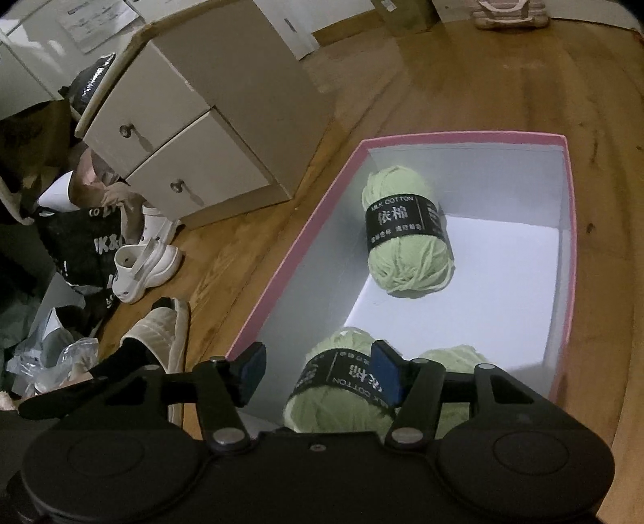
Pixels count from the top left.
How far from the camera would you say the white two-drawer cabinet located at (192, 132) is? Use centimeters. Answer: That's 40.0 centimeters.
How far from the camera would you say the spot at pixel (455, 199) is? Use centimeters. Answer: That's 29.0 centimeters.
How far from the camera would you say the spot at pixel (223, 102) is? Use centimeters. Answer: That's 38.6 centimeters.
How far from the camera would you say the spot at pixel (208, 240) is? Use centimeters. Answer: That's 59.6 centimeters.
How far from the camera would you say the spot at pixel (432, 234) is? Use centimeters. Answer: That's 24.2 centimeters.
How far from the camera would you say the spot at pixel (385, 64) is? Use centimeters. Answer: That's 76.4 centimeters.
